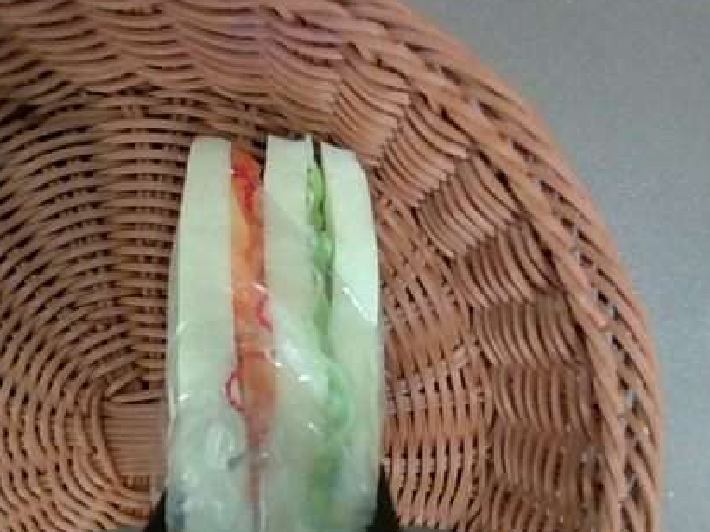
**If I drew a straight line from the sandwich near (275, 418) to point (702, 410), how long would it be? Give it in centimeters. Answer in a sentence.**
The sandwich near (275, 418) and point (702, 410) sit about 16.0 cm from each other.

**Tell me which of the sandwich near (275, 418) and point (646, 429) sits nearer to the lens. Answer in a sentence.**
Between the sandwich near (275, 418) and point (646, 429), the one closer to the camera is the sandwich near (275, 418).

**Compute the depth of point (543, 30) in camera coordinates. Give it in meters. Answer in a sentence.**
Point (543, 30) lies at roughly 0.209 m from the camera.

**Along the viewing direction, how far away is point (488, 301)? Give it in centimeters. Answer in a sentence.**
The depth of point (488, 301) is 19.9 cm.

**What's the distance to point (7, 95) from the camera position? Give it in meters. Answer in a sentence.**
Point (7, 95) sits 0.191 m from the camera.

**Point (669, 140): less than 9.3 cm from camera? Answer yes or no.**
No

